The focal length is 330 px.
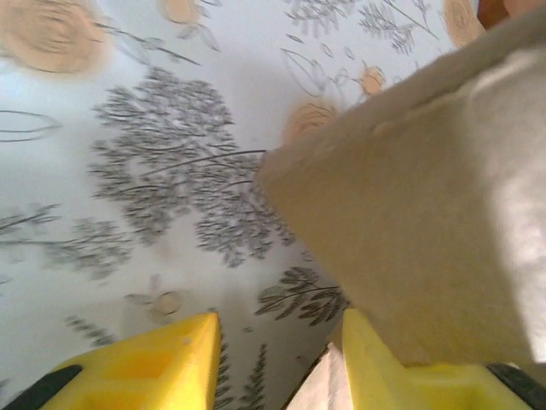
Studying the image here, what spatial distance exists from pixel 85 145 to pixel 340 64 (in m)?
0.120

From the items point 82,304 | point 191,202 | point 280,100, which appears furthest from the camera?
point 280,100

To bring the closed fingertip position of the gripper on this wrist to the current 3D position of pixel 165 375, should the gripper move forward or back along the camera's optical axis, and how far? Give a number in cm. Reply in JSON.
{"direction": "back", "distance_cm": 3.3}

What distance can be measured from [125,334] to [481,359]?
95mm

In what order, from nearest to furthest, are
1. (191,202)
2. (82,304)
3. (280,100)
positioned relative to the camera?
(82,304) → (191,202) → (280,100)

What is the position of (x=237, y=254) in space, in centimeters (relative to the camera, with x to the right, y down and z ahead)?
(-1.4, 1.9, 12.6)

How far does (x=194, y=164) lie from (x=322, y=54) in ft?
0.278

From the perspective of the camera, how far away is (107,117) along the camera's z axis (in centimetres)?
10.2

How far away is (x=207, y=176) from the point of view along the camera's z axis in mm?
120

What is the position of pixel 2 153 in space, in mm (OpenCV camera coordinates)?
(-72, -14, 87)

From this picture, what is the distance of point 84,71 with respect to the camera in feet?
0.324

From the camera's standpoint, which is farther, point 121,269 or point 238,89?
point 238,89

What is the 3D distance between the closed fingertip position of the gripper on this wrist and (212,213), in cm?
4.8

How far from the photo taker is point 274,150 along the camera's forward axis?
0.447ft

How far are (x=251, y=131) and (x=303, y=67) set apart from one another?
43 millimetres

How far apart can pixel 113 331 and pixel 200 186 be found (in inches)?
2.11

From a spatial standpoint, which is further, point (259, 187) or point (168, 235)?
point (259, 187)

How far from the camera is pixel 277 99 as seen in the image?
0.457 feet

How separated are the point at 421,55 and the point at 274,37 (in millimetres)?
113

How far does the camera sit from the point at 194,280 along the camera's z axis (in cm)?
11.6

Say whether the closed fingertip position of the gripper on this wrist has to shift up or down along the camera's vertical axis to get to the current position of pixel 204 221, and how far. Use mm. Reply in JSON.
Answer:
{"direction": "up", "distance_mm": 29}

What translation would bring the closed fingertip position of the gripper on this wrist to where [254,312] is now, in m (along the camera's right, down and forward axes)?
(-0.010, 0.007, 0.035)

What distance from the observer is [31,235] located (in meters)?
0.090

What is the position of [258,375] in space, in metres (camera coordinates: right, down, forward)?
(-0.007, 0.066, 0.129)

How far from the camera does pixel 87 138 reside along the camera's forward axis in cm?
9.9

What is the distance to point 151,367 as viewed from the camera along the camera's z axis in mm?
74
